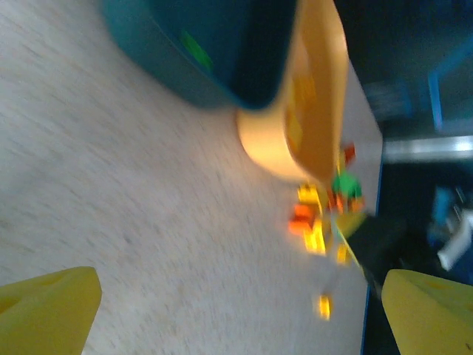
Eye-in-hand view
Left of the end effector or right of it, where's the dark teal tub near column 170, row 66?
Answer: left
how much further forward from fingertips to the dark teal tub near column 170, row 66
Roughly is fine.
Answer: 15 cm
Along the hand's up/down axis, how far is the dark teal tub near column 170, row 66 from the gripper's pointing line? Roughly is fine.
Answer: up: 5 cm
